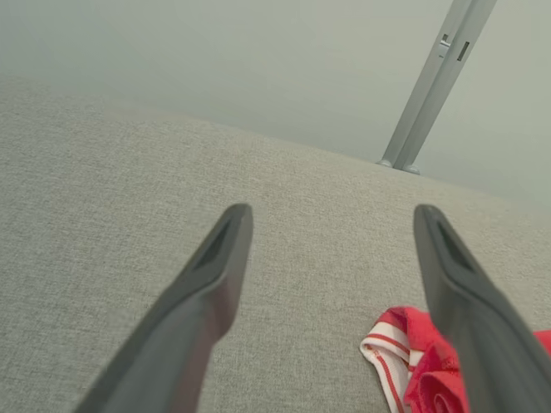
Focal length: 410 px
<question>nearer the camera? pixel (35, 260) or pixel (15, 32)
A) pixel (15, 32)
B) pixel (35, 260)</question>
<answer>B) pixel (35, 260)</answer>
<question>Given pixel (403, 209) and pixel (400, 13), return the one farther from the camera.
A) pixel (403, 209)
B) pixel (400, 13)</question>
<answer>B) pixel (400, 13)</answer>
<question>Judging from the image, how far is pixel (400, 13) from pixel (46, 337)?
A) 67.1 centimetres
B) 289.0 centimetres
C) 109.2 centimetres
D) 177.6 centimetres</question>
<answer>A) 67.1 centimetres</answer>
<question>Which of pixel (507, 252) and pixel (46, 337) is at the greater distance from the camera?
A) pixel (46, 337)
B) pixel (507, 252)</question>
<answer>B) pixel (507, 252)</answer>
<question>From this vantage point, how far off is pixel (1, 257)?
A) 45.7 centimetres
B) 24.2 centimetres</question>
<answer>B) 24.2 centimetres</answer>
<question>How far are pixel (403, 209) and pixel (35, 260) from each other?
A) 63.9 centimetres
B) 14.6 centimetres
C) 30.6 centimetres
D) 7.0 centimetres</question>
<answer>C) 30.6 centimetres</answer>
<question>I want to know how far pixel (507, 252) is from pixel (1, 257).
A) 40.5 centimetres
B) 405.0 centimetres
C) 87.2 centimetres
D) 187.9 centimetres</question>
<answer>A) 40.5 centimetres</answer>
